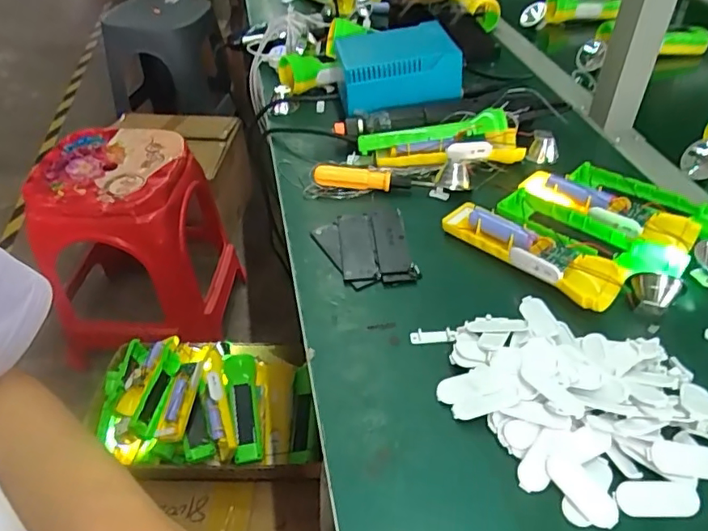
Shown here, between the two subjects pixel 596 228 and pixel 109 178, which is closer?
pixel 596 228

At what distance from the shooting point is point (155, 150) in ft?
4.099

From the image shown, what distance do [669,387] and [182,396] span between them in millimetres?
671

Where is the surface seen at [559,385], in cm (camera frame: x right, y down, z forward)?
(14.4, 8.4, 38.0)

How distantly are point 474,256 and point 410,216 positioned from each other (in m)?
0.084

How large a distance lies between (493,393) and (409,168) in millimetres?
306

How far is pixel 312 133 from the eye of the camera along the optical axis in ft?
2.177

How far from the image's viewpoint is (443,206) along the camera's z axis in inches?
22.56

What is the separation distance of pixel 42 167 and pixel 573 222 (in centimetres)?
112.6

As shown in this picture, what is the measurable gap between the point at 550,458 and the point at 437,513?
3.18 inches

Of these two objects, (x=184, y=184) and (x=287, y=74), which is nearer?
(x=287, y=74)

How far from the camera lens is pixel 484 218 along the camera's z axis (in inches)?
20.01

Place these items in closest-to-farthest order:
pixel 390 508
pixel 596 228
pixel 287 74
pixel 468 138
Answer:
pixel 390 508 < pixel 596 228 < pixel 468 138 < pixel 287 74

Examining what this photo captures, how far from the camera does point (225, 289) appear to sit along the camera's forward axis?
4.887 feet

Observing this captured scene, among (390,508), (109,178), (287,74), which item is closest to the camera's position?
(390,508)

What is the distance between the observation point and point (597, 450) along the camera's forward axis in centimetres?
35.1

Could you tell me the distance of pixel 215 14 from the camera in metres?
2.082

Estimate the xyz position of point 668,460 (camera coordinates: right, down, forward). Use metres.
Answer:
(0.200, 0.124, 0.345)

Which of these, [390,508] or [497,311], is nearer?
[390,508]

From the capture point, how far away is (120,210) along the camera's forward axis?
3.583 ft

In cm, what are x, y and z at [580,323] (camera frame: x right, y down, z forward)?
(18.7, 4.8, 44.8)

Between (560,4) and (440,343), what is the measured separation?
84.1cm

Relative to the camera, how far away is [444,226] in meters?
0.529
